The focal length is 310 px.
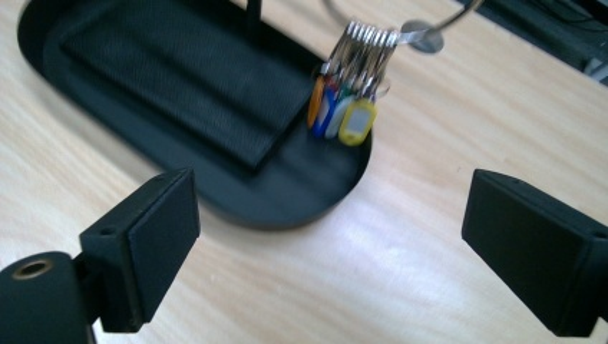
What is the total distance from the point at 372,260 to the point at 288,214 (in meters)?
0.071

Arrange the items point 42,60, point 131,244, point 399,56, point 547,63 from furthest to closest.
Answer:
point 547,63 → point 399,56 → point 42,60 → point 131,244

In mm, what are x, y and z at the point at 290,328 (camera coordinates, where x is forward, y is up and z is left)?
(206, -104, 9)

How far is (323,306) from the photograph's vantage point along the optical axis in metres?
0.214

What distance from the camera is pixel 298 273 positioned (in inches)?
8.68

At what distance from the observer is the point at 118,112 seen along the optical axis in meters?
0.245

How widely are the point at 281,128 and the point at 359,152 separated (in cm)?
6.9

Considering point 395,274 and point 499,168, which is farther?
point 499,168

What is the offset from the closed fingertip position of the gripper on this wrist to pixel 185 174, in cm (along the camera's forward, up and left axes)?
(-2.4, 0.6, 4.2)

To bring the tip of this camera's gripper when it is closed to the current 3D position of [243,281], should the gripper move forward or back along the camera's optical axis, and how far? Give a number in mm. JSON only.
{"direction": "forward", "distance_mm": 100}

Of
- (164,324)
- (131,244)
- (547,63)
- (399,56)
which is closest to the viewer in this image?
(131,244)

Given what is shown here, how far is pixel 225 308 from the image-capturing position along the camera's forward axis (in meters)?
0.204

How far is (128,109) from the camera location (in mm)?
247

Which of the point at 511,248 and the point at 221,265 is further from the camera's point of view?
the point at 221,265

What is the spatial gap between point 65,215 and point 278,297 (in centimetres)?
15.6

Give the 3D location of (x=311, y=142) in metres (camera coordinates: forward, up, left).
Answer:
(0.262, 0.024, -0.007)

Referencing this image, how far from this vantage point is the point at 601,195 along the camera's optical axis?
0.955 feet

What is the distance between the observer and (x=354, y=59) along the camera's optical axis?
21.6cm

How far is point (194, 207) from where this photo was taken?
9.3 cm

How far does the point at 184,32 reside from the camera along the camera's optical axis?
0.933 ft

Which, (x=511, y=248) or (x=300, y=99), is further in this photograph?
(x=300, y=99)

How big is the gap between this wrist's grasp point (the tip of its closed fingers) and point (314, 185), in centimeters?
13.4

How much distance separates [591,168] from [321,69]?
28.6 centimetres

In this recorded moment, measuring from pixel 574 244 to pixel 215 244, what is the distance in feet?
0.652

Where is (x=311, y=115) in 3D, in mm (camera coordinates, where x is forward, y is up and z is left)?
(256, 46, -7)

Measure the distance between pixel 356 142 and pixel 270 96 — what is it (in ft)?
0.270

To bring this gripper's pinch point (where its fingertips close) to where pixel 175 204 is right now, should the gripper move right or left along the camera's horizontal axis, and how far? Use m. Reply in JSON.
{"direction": "left", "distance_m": 0.043}
